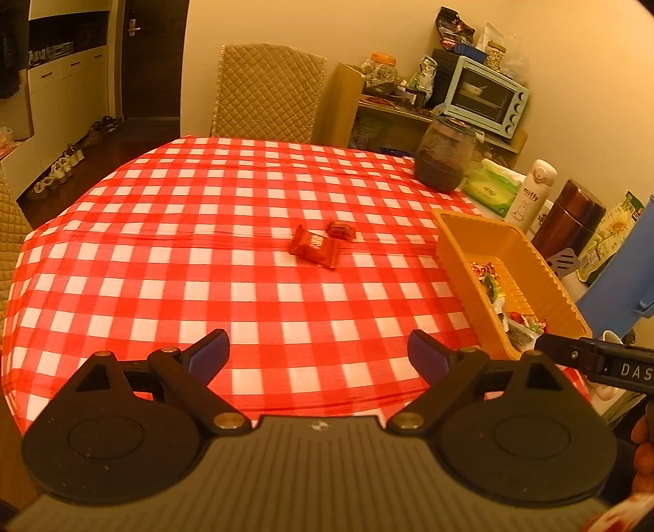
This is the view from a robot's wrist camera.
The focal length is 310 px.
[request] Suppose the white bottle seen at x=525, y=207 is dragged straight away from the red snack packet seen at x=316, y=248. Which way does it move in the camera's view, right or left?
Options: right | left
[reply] right
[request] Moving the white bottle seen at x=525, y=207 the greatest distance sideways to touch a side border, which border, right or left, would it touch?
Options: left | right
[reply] left
